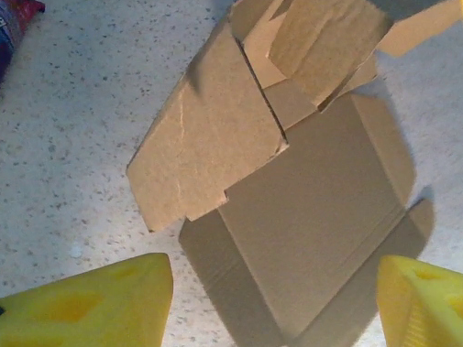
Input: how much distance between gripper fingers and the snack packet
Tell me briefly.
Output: Something like 24.0 cm.
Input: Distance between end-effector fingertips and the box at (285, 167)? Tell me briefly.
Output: About 22.2 cm from the box.
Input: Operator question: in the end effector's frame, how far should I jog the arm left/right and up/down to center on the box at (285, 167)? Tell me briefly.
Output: It's 1.0 cm to the right and 8.9 cm down.
